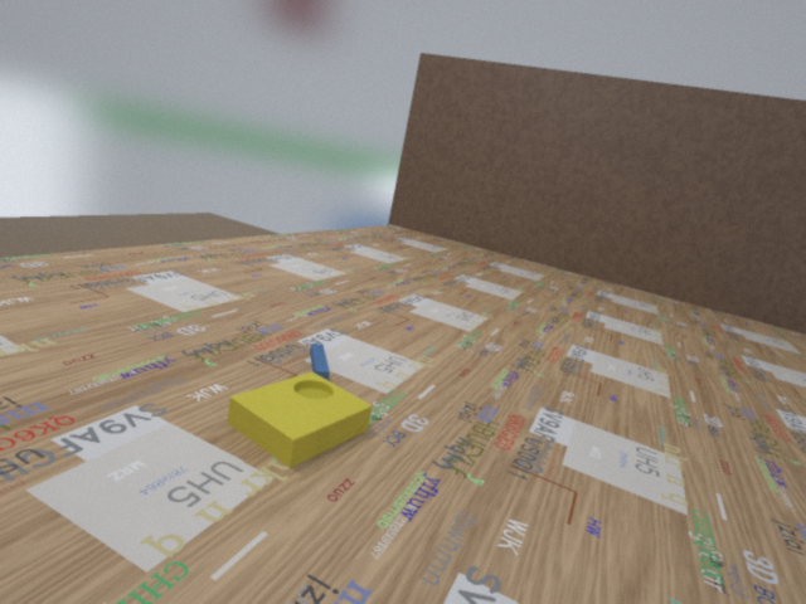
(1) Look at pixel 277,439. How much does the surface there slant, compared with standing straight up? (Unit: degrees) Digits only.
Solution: 0
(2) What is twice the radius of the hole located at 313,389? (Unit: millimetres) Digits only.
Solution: 29
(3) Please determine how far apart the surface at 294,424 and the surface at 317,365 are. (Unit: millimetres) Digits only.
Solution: 119
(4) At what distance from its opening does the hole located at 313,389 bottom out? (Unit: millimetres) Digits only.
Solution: 6
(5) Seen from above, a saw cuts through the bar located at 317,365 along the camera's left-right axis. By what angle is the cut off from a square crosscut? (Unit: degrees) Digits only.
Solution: 17
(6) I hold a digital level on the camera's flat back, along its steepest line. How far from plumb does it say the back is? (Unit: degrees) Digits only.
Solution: 16
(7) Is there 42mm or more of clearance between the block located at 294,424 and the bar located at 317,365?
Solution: nope
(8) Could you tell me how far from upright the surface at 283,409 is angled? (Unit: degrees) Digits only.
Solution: 90
